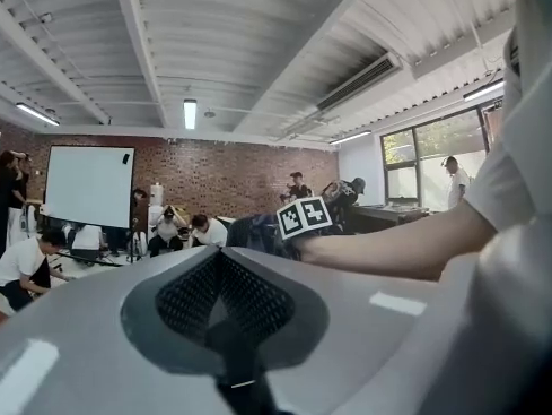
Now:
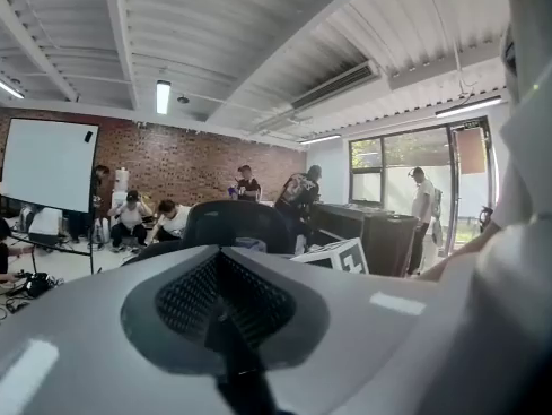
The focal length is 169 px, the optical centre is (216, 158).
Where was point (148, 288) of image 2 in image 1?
on the gripper
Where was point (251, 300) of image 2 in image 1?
on the gripper
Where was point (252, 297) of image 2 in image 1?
on the gripper
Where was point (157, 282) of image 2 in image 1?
on the gripper
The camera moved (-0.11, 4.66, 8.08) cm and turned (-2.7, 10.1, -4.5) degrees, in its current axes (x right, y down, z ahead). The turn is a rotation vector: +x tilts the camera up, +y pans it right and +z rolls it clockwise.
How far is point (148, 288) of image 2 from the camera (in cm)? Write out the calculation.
In image 1: it moves with the camera, so can't triangulate
Depth ≈ 6.0 cm
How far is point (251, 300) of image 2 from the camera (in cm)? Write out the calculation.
In image 1: it moves with the camera, so can't triangulate
Depth ≈ 7.7 cm
